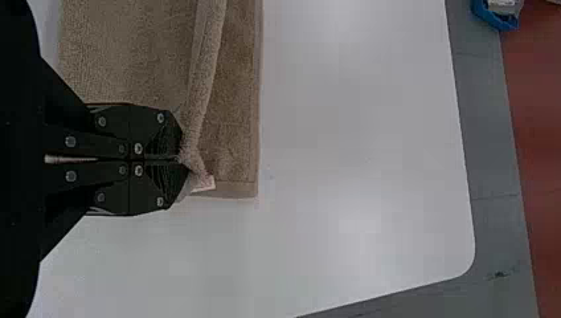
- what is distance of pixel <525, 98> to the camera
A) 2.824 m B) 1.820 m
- B
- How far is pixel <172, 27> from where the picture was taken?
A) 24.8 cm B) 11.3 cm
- A
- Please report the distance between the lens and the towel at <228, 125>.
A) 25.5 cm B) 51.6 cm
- A
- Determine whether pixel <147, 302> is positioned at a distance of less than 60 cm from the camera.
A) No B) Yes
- B
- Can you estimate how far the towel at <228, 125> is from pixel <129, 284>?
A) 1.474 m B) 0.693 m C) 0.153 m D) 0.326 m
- C
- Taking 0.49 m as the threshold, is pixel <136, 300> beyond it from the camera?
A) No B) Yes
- A
